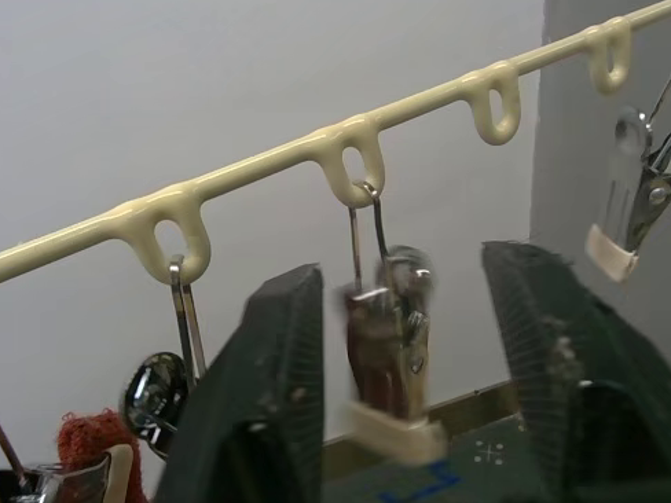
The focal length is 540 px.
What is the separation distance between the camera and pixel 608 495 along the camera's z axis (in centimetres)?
5.4

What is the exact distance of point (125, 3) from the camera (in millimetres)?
668

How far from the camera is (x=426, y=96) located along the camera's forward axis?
128 mm

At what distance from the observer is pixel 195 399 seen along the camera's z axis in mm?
75

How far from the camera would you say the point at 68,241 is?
0.091 metres

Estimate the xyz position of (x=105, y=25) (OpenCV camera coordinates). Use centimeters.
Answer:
(-28.4, -27.9, 67.1)

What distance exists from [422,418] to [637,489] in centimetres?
8.8

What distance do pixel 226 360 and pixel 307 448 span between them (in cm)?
1.7

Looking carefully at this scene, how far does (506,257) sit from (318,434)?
0.143 feet

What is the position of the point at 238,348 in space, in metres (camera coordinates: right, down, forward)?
(-0.014, 0.014, 0.079)

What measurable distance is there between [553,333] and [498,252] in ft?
0.093

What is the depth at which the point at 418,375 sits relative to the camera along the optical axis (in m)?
0.136

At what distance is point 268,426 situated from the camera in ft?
0.228

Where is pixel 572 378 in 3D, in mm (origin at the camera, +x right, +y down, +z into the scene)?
(30, 16, 67)

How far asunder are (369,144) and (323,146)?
0.042ft

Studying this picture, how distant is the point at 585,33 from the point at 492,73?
26mm

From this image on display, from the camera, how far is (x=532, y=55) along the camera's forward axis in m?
0.130

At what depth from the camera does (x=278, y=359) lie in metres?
0.076
